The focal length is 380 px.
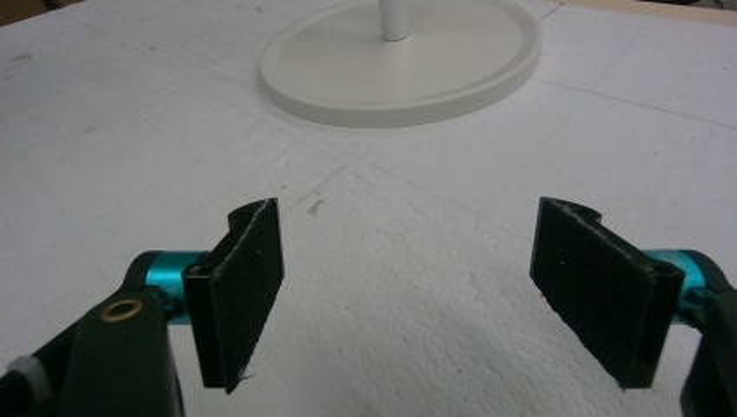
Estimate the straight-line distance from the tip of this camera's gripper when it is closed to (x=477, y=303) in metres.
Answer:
0.046

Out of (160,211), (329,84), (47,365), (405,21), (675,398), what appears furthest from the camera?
(405,21)

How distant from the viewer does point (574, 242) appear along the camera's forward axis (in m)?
0.082

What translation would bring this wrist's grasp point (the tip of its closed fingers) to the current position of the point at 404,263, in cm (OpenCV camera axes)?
(0.6, 1.5, 3.8)

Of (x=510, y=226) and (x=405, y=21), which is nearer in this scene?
(x=510, y=226)

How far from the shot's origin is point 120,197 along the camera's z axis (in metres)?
0.206

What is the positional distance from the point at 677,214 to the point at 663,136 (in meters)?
0.054

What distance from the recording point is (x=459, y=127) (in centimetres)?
20.9

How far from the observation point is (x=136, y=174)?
0.219 meters

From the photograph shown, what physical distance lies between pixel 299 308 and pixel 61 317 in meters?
0.100

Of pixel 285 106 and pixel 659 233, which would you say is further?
pixel 285 106

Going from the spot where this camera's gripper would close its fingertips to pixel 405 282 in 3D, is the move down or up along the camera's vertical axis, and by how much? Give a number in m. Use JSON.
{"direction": "down", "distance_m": 0.022}

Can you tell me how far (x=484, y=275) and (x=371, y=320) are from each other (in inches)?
1.78

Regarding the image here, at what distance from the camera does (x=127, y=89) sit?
307mm

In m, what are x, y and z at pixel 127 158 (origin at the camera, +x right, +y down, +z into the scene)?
(-0.148, -0.030, 0.232)

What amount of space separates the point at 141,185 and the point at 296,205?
9.8 centimetres

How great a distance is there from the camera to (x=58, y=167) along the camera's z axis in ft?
0.773

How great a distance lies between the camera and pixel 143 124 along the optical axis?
261 millimetres

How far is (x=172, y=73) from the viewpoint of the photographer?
318 mm

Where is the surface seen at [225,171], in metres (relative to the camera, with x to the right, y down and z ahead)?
(-0.079, -0.020, 0.209)

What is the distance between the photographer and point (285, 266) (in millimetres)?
157

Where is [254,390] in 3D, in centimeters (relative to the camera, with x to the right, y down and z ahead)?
(-3.7, 5.9, 12.2)

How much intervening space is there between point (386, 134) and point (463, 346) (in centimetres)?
12.7

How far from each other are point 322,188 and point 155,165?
11.0 centimetres

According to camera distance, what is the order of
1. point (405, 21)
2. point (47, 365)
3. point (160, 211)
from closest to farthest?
point (47, 365), point (160, 211), point (405, 21)

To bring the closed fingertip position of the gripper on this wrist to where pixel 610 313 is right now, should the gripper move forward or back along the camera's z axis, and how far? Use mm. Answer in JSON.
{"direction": "back", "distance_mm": 40}

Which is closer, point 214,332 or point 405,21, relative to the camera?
point 214,332
